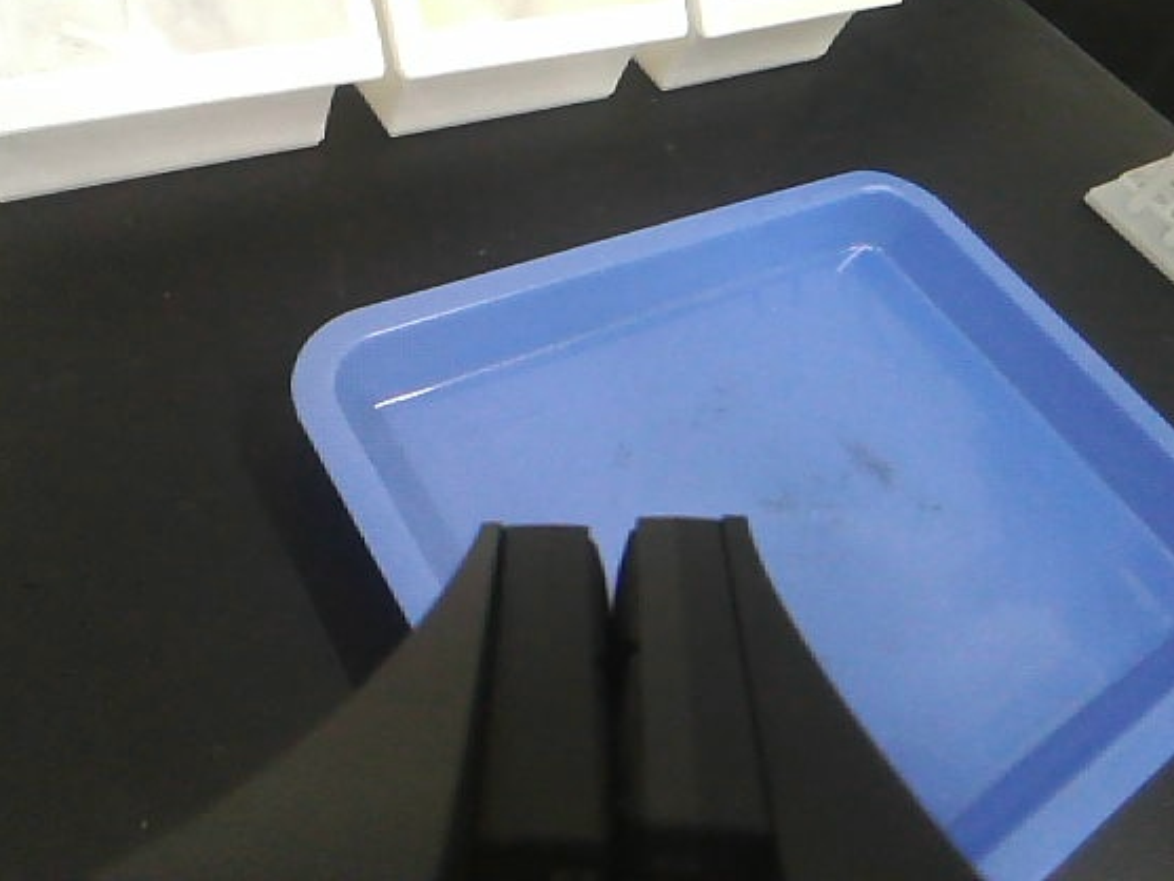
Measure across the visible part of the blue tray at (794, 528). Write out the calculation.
True size: about 26.4 cm
Edges: (526, 264), (1096, 824)
Size in pixels = sqrt((1096 - 526)^2 + (824 - 264)^2) = 799 px
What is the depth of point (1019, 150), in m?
0.625
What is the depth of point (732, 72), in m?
0.586
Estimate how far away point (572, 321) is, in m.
0.420
